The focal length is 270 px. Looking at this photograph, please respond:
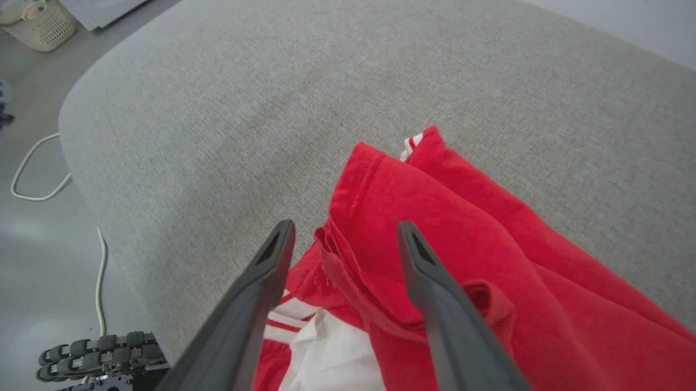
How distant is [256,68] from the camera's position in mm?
277

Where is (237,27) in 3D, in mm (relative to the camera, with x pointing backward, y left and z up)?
(-315, 131, 200)

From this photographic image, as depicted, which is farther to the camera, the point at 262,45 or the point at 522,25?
the point at 262,45

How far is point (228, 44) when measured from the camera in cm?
30.2

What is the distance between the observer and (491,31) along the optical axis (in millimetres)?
254

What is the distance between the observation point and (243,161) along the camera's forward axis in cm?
22.7

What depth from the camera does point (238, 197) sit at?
0.692 ft

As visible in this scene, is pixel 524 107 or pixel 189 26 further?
pixel 189 26

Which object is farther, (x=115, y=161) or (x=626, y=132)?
(x=115, y=161)

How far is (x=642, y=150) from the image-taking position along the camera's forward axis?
18.0 cm

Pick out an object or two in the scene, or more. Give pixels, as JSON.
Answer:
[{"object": "white cord", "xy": [38, 199]}, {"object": "pale basket", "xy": [44, 24]}]

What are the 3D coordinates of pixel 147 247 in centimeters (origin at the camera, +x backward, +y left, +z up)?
(-20.3, 15.3, -4.0)

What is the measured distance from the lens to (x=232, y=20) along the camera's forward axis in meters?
0.322

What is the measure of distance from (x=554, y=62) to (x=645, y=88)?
70mm

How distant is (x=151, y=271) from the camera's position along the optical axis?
195mm

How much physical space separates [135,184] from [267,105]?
0.441ft

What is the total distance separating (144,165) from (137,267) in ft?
0.309

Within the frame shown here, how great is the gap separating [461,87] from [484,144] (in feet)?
0.199
